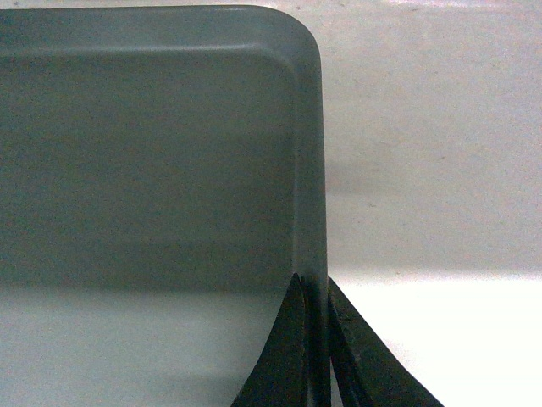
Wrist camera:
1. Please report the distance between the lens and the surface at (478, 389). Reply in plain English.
In camera coordinates, the surface at (478, 389) has a depth of 13 centimetres.
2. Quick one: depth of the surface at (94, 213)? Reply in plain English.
The range from the camera to the surface at (94, 213) is 12 centimetres.
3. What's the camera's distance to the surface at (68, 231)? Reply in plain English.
The estimated depth of the surface at (68, 231) from the camera is 12 centimetres.
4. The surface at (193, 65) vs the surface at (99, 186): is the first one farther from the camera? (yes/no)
yes
